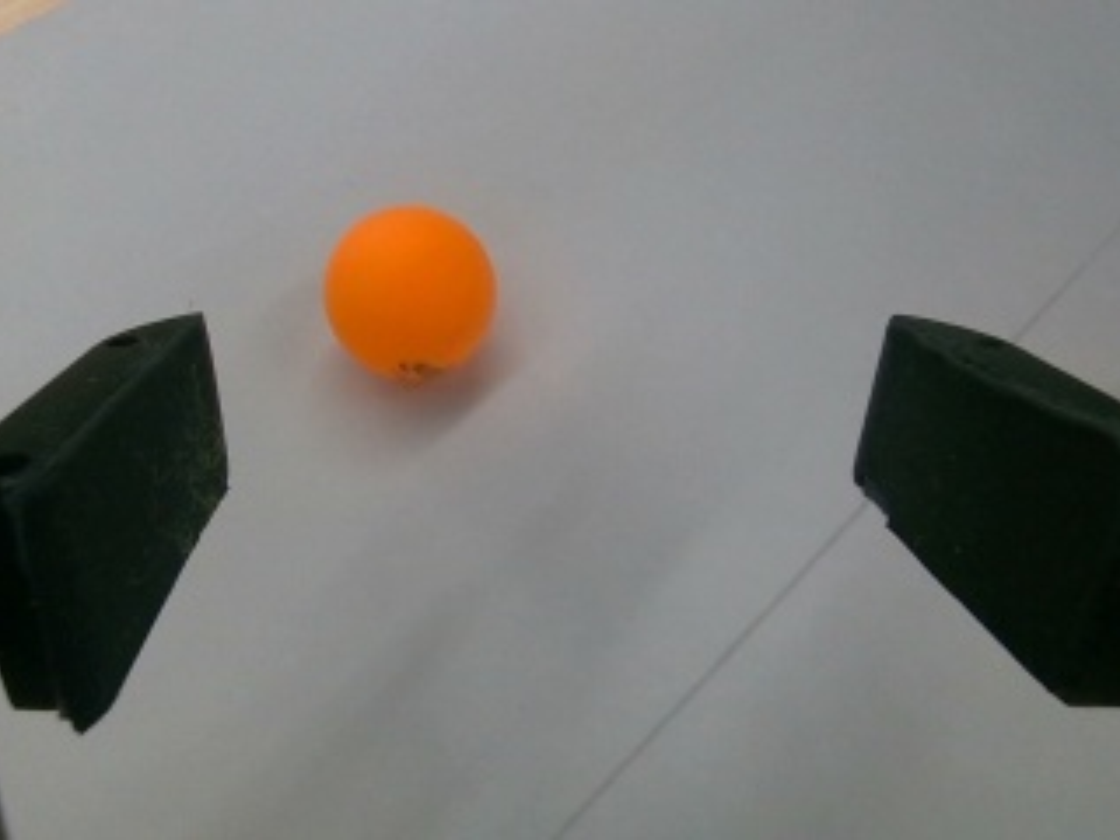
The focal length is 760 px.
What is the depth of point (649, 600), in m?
0.163
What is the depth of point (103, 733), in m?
0.152
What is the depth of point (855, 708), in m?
0.153
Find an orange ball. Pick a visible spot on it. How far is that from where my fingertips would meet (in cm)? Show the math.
Where the fingertips would meet: at (526, 387), depth ≈ 10.8 cm
Orange ball: at (407, 281), depth ≈ 16.3 cm
Forward = object depth − fingertip depth = 16.3 − 10.8 = 5.5 cm
Right of the fingertips ≈ -2.3 cm
Down from the fingertips ≈ -2.5 cm
Distance = √(forward² + right² + down²) = √(5.5² + (-2.3)² + (-2.5)²) = 6.5 cm
